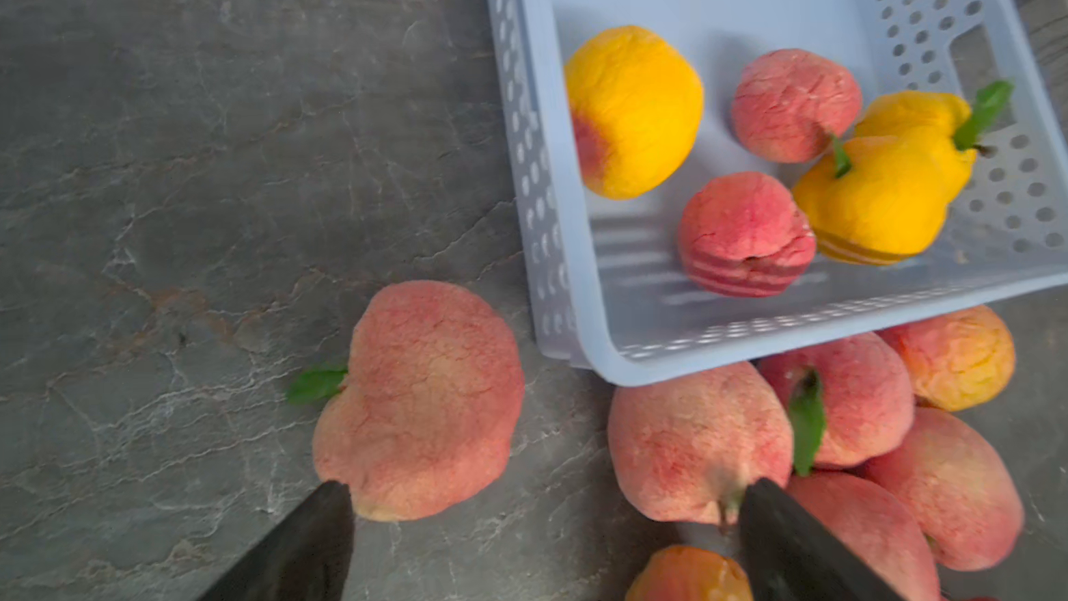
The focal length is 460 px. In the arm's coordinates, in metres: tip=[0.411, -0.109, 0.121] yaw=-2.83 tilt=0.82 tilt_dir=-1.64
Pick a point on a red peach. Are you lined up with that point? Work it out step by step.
Red peach: pixel (418, 421)
Spot straight below the gripper: (477, 457)
Error right in the image ≈ -0.019 m
Error up in the image ≈ 0.010 m
Image right, in the arm's axes = (cos(yaw), sin(yaw)) = (cos(-2.83), sin(-2.83)) = (-0.952, -0.307)
Image up, in the arm's axes = (-sin(yaw), cos(yaw)) = (0.307, -0.952)
Move = error right × image right + error up × image up = -0.019 × (-0.952, -0.307) + 0.010 × (0.307, -0.952) = (0.021, -0.004) m
Target = tip + move = (0.411, -0.109) + (0.021, -0.004) = (0.432, -0.113) m
Distance to move = √(0.021² + (-0.004)²) = 0.021 m
Lined up (within 0.02 m)? 0.021 ≥ 0.02, so no
